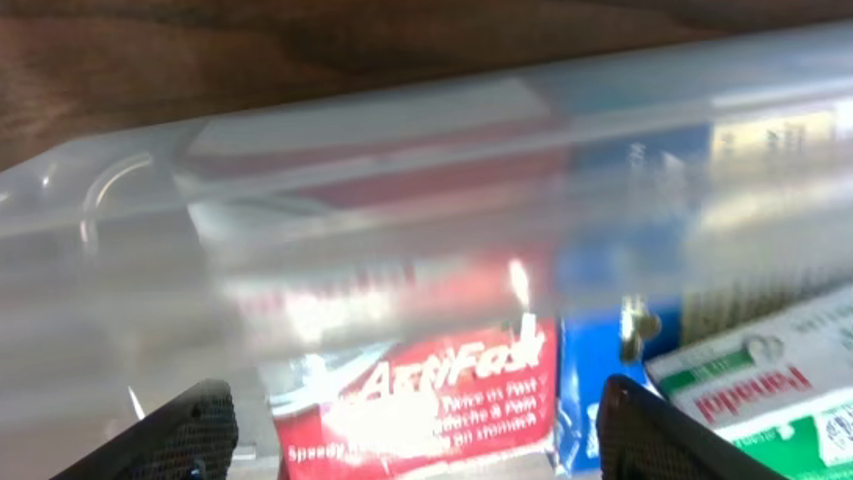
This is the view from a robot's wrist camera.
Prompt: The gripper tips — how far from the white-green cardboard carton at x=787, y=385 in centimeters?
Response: about 8.2 cm

